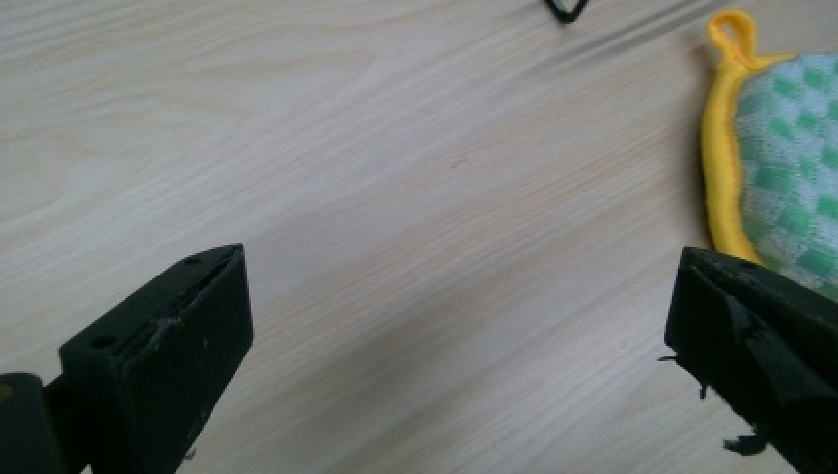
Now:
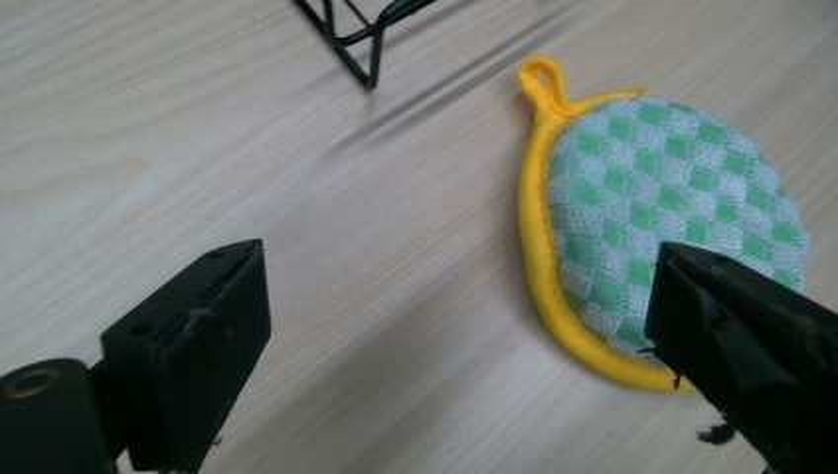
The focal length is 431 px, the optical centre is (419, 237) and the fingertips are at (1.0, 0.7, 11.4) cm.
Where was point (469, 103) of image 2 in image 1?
[651, 50]
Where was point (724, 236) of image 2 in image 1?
out of view
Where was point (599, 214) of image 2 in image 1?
[795, 148]
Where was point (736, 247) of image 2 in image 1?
out of view
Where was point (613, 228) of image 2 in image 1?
[806, 163]
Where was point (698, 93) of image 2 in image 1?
out of view
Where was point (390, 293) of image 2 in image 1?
[576, 200]
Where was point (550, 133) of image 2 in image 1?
[736, 80]
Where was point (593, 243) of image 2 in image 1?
[789, 172]
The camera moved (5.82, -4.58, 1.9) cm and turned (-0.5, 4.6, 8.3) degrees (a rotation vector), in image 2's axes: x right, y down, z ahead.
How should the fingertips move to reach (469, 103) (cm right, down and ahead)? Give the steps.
Match in image 1: (651, 50)
Lens distortion: small
With the camera's turn undone = (651, 50) rotated by (0.5, -4.6, -8.3) degrees = (581, 24)
Parallax in x = 581 - 469 = 112 px
Pixels from centre = 581 - 419 = 162 px
Depth = (focal length * move right - pixels from centre * move ahead) / parallax = (431 * 5.82 - 162 * 1.9) / 112 = (2508.42 - 307.8) / 112 = 2200.62 / 112 = 19.6 cm
Right of the camera = (x - centre x) * depth / focal length = (469 - 419) * 19.6 / 431 = 2.3 cm
Down from the camera = (y - centre y) * depth / focal length = (103 - 237) * 19.6 / 431 = -6.1 cm
Offset = (right, down, depth) - fingertips = (2.3, -6.1, 19.6) - (1.0, 0.7, 11.4) = (1.3, -6.8, 8.2) cm
Would closing now pinch that exact spot? no
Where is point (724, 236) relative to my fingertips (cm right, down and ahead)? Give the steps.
Match in image 1: out of view, so can't triangulate
Depth by eye: about 16.0 cm
Right of the camera: about 11.5 cm
Down from the camera: about -0.1 cm
Offset = (right, down, depth) - fingertips = (11.5, -0.1, 16.0) - (1.0, 0.7, 11.4) = (10.5, -0.8, 4.6) cm
Would closing now pinch that exact spot? no
